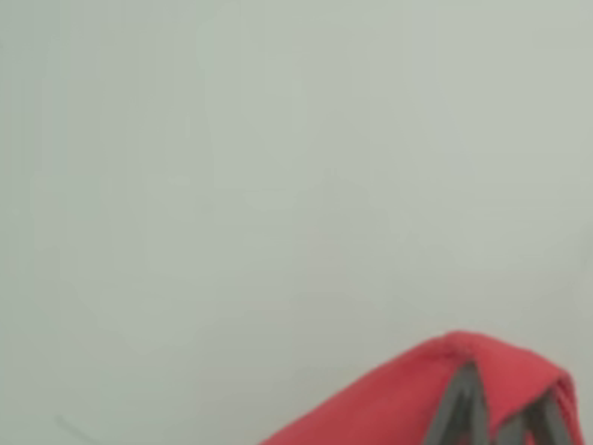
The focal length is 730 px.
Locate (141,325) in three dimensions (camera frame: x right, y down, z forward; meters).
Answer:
(-0.082, 0.057, 0.426)

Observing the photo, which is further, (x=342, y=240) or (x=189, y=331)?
(x=189, y=331)

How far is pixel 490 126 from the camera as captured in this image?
1.146 feet

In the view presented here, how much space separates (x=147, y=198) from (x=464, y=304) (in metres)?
0.169

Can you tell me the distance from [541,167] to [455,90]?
0.185 feet

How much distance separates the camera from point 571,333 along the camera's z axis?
0.395 metres

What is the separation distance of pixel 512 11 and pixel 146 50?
0.160 meters

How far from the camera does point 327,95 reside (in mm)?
355

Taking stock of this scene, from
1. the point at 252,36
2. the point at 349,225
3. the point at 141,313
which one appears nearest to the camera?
the point at 252,36

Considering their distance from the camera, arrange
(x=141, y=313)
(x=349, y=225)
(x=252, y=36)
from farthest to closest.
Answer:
(x=141, y=313) → (x=349, y=225) → (x=252, y=36)

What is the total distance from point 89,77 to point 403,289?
17.6 cm

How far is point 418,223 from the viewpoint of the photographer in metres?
0.378

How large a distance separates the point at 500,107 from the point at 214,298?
0.181 m

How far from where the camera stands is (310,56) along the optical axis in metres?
0.348

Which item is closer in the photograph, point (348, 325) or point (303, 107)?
point (303, 107)

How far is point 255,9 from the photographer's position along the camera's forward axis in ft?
1.128

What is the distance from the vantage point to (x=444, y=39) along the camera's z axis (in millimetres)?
336

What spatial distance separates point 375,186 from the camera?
1.217ft

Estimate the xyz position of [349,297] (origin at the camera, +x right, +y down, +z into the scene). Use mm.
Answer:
(29, 40, 402)

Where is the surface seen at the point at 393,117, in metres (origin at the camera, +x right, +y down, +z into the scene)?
(0.046, -0.049, 0.355)

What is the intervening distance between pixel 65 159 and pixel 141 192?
0.116 ft

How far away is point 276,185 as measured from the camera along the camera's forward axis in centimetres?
37.8
